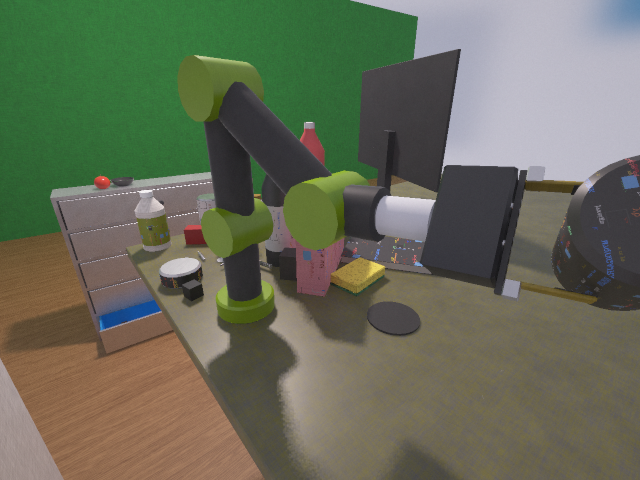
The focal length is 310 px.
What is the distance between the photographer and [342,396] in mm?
413

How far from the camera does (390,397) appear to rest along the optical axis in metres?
0.412

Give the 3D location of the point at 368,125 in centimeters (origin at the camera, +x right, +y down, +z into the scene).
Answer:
(18.4, -43.5, 118.4)

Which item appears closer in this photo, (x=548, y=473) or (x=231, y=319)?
(x=548, y=473)

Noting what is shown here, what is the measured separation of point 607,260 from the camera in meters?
0.188

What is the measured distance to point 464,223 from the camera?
27.8 centimetres

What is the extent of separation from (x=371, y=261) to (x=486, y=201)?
0.449m

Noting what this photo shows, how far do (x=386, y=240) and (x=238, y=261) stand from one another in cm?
45.7

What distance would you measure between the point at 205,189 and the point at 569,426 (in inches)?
68.94

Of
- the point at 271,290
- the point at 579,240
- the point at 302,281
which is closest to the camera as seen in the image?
the point at 579,240

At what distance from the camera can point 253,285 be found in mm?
551

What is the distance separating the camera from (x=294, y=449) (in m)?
0.349

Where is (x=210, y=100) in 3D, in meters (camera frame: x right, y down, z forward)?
(-0.142, -0.181, 0.405)

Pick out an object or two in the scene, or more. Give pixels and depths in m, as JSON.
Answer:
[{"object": "can", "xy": [180, 272], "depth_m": 0.647}, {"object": "monitor", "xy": [408, 118], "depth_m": 0.927}, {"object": "coaster", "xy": [393, 318], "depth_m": 0.559}, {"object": "book", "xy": [387, 253], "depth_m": 0.773}]

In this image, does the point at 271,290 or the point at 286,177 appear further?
the point at 271,290

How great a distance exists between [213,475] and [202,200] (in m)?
0.958

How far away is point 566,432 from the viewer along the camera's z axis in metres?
0.369

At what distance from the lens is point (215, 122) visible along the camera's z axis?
17.23 inches
